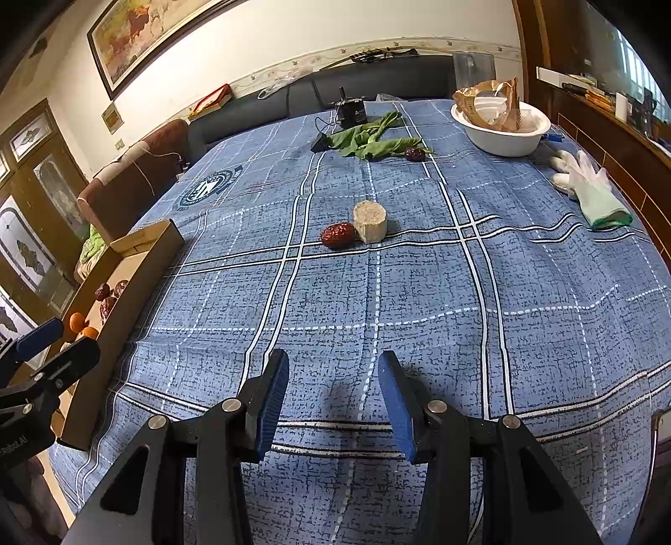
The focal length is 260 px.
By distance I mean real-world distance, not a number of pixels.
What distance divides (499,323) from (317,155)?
34.1cm

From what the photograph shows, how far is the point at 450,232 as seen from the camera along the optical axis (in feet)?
0.64

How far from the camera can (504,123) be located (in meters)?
0.22

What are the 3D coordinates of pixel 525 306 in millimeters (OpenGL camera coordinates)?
(129, -12, -136)

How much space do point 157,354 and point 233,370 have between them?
92mm

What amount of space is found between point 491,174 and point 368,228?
172mm

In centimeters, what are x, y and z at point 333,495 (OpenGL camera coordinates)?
(0.1, -10.5, -10.1)

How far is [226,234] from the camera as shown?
0.927 ft

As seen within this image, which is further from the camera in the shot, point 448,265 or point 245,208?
point 245,208

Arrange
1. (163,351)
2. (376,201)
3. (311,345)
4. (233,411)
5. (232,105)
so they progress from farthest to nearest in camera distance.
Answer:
(232,105), (376,201), (163,351), (311,345), (233,411)

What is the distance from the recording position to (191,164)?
140.6 centimetres

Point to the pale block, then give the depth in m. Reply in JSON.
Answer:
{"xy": [369, 221], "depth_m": 0.200}

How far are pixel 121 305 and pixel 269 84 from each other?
5.270ft

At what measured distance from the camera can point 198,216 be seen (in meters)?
0.33

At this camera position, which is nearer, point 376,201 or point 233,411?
point 233,411

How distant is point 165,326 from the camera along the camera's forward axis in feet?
0.69

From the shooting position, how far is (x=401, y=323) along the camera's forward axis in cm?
15.7

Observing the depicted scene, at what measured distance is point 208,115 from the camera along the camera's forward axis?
121.5 centimetres
